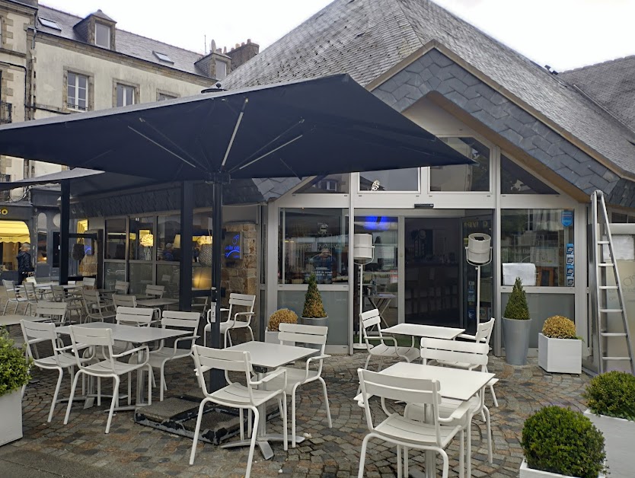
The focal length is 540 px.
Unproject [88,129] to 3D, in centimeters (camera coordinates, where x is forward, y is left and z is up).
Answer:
(447, 191, 91)

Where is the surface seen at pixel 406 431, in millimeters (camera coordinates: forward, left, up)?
(3510, -581, -1259)

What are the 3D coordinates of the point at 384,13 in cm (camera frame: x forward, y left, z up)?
(1088, -137, 458)

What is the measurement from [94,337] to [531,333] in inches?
259

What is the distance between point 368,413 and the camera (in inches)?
140

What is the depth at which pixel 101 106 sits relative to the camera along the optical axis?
1041 inches

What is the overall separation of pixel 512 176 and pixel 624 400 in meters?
5.49

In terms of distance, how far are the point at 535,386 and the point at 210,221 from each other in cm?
646

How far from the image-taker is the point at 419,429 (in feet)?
11.6

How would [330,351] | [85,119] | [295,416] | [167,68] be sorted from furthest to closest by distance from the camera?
[167,68]
[330,351]
[295,416]
[85,119]

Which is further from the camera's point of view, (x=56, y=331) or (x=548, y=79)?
(x=548, y=79)

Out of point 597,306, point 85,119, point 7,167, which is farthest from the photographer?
point 7,167

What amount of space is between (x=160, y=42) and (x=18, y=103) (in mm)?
10411

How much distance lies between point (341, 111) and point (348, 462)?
2800 millimetres

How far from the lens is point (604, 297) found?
738 centimetres

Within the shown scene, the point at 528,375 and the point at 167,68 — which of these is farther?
the point at 167,68

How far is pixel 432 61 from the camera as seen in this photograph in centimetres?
822

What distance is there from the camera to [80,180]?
38.6ft

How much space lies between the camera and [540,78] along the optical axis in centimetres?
1268

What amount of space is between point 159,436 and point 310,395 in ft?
6.29

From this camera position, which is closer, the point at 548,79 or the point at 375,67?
the point at 375,67

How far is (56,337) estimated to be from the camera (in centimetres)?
536

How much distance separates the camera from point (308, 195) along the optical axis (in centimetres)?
893
